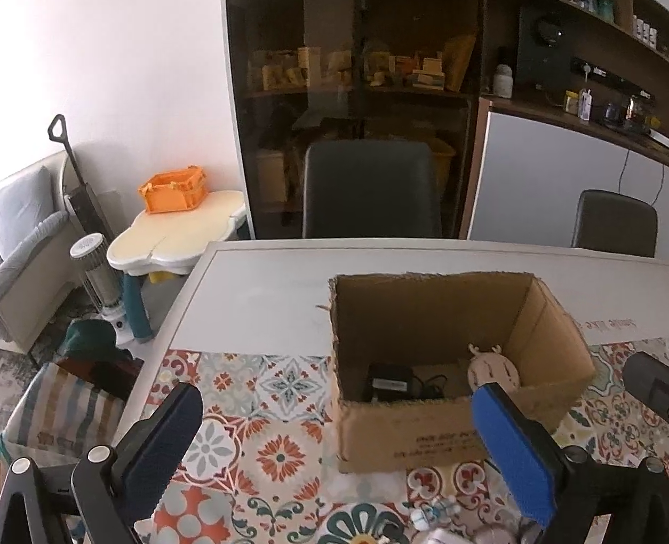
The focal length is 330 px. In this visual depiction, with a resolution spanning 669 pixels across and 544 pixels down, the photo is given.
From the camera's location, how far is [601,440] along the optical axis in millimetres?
280

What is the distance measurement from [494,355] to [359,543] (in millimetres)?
265

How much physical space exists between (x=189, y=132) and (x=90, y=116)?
26.23 inches

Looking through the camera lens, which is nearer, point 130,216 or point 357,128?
point 357,128

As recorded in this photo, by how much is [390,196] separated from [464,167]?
432mm

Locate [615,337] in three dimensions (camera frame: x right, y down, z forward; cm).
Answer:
(50.4, 10.7, 41.7)

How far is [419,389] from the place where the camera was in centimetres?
35.8

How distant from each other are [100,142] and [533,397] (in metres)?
2.031

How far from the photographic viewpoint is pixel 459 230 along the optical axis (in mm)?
1243

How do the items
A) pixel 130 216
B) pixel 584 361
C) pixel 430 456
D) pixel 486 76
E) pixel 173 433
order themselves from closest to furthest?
pixel 173 433, pixel 584 361, pixel 430 456, pixel 486 76, pixel 130 216

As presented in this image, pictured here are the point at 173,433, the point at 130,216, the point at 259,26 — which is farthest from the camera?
the point at 130,216

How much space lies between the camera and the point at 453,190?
4.038ft

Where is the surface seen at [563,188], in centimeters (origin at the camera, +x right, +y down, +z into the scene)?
(83.8, -32.1, 96.8)

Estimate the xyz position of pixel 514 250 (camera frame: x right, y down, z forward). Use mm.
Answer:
(387, -52, 630)

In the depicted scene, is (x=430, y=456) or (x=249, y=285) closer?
(x=430, y=456)

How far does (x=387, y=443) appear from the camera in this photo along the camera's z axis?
24.1 centimetres

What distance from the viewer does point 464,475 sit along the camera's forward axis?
0.937ft

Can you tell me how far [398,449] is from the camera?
250mm

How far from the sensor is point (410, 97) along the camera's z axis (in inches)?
42.05

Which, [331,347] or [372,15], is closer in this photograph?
[331,347]

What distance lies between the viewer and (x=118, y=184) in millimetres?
1524

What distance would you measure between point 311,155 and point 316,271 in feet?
1.426

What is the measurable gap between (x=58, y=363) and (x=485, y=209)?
123.7cm
